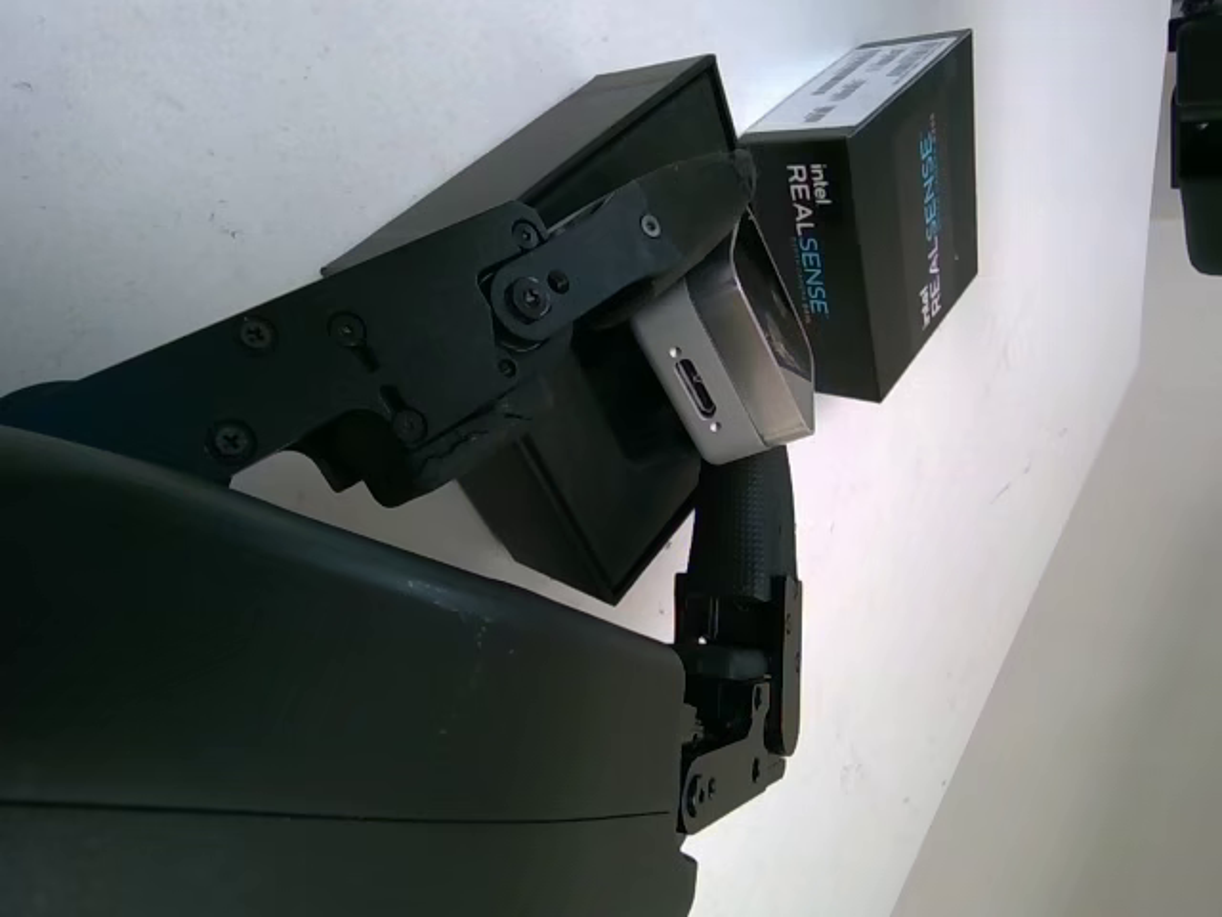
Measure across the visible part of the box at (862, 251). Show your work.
True span ~ 12.3 cm
Endpoints: (854, 53), (868, 400)
Span in the image = sqrt((868 - 854)**2 + (400 - 53)**2) = 347 px
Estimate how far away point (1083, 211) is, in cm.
55.8
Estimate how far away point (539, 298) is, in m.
0.093
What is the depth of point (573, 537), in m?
0.163
